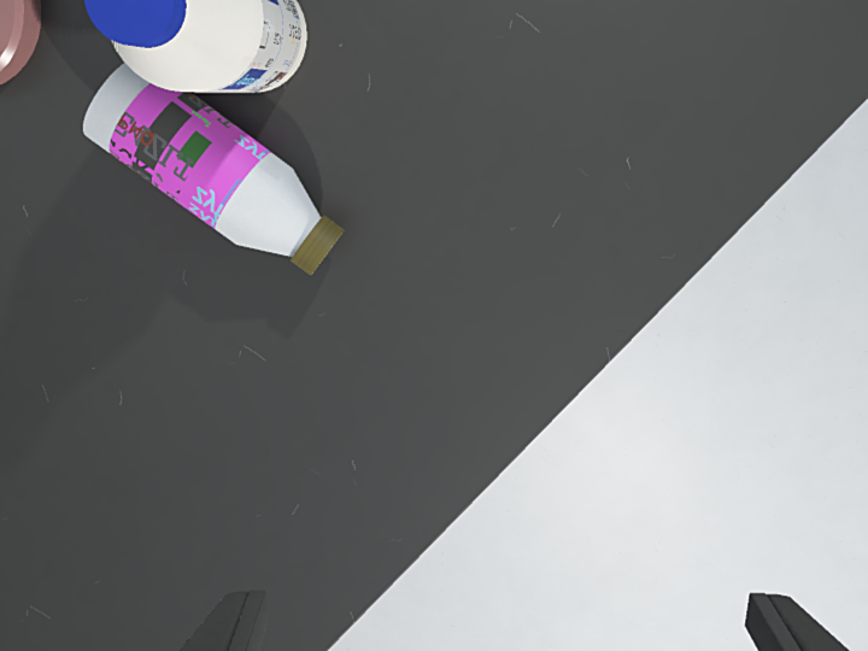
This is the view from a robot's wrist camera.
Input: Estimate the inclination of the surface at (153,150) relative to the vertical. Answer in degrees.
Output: 81 degrees
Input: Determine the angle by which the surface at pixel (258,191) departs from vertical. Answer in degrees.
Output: 65 degrees
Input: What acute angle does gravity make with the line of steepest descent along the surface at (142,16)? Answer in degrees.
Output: 90 degrees
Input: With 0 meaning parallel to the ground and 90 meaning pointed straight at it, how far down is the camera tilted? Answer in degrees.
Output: 74 degrees
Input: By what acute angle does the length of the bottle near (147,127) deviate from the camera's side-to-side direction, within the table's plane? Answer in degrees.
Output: 37 degrees
